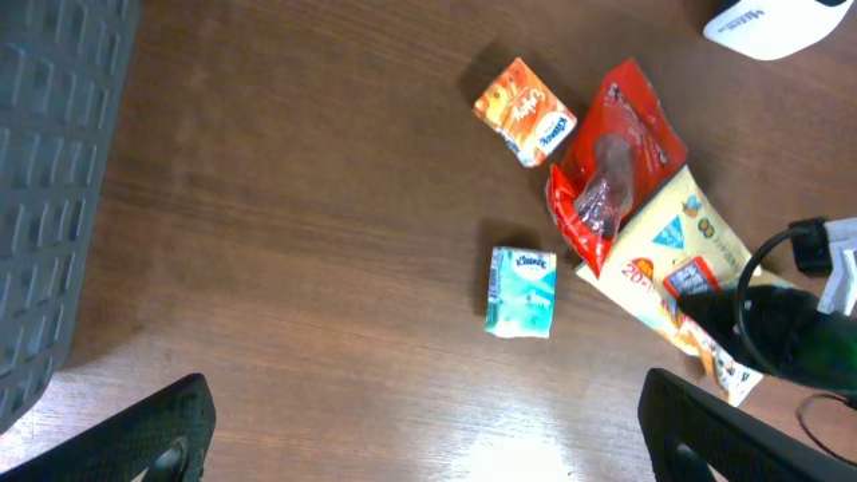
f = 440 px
(1) Left or right: which direction should I push the red bag near (626, 154) to close its gap with the photo's centre line?
Solution: left
(2) Suppose a robot must pull the grey basket near (67, 39), not push it, so it lines up with the image centre. Which side of the grey basket near (67, 39) should the gripper hold, left or right?
Solution: right
